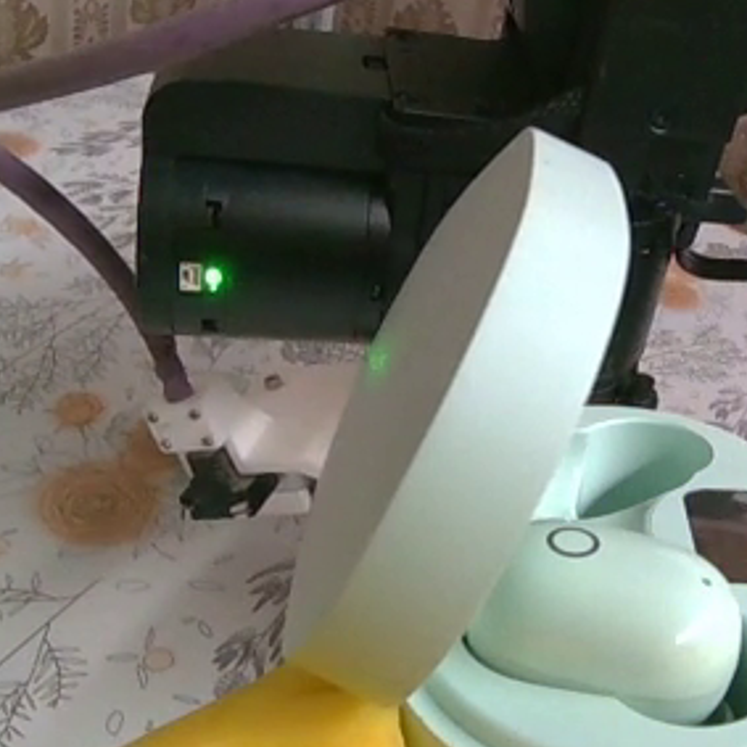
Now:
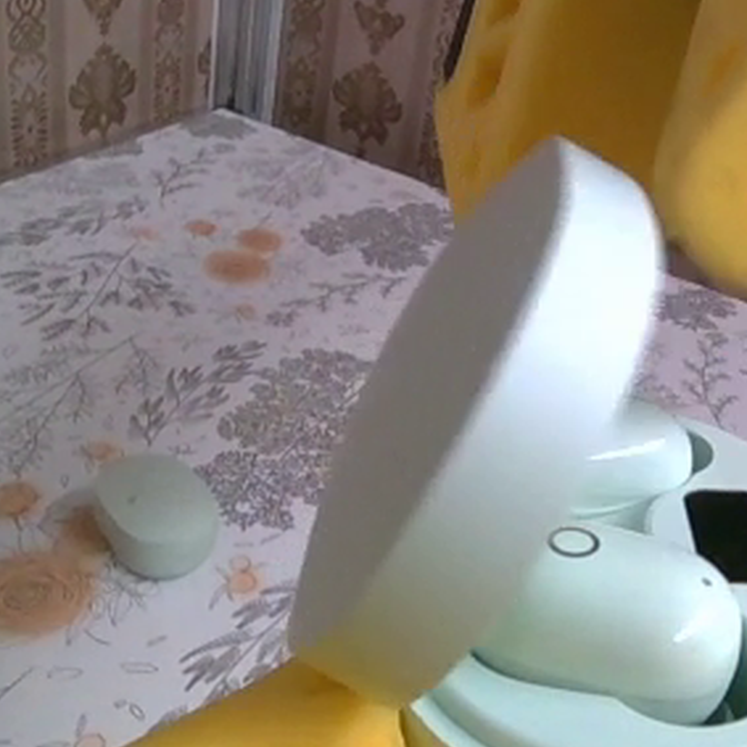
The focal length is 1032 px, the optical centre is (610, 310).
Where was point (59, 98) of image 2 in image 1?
[120, 11]
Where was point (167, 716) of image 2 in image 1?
[235, 636]
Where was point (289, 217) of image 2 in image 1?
hidden
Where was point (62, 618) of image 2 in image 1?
[128, 531]
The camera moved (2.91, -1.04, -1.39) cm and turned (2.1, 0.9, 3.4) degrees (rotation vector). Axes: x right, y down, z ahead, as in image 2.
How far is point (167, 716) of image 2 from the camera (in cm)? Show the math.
Match in image 1: (235, 636)
Lens distortion: small
Corrected for the turn = (235, 636) rotated by (-2.1, -0.9, -3.4) degrees = (233, 703)
Parallax in x = 233 - 167 = 66 px
Pixels from centre = 233 - 610 = -377 px
Depth = (focal length · move right - pixels from centre · move ahead) / parallax = (1032 · 2.91 - (-377) · (-1.39)) / 66 = (3003.12 - 524.03) / 66 = 2479.09 / 66 = 37.6 cm
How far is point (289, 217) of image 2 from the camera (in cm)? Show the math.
Match in image 1: hidden, so can't triangulate
Estimated depth ≈ 72.2 cm
